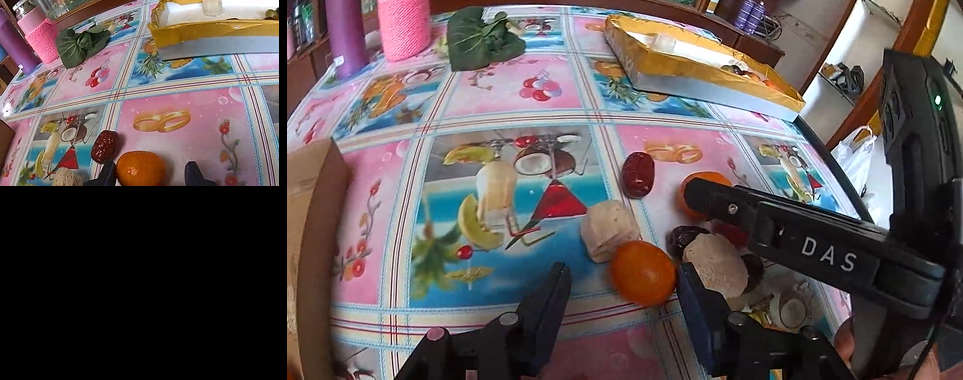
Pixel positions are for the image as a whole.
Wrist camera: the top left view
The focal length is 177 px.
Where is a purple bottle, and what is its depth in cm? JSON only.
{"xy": [10, 43], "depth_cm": 34.1}
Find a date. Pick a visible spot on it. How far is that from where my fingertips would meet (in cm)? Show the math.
Where the fingertips would meet: pixel (150, 167), depth ≈ 12.9 cm
Date: pixel (104, 145), depth ≈ 14.5 cm
Ahead = object depth - fingertip depth = 14.5 - 12.9 = 1.6 cm
Right of the fingertips ≈ -3.9 cm
Down from the fingertips ≈ -1.4 cm
Straight-line distance = √(ahead² + right² + down²) = √(1.6² + (-3.9)² + (-1.4)²) = 4.4 cm
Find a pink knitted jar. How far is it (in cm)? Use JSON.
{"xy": [39, 35], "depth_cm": 32.1}
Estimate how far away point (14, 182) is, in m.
0.18
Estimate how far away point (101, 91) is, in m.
0.22
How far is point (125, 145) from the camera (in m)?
0.16
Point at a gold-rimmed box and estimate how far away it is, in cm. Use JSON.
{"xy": [247, 40], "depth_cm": 16.2}
